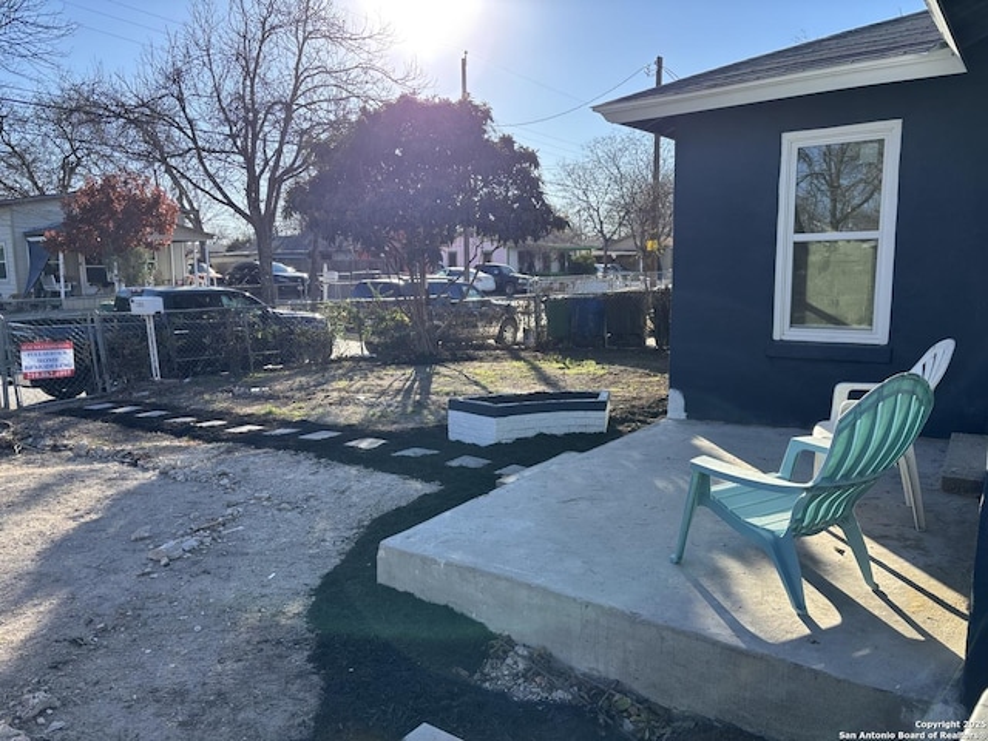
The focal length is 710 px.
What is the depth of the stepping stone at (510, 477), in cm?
534.4
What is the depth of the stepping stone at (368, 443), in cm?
668.9
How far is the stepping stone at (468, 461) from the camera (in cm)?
579.9
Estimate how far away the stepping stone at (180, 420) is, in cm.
800.0
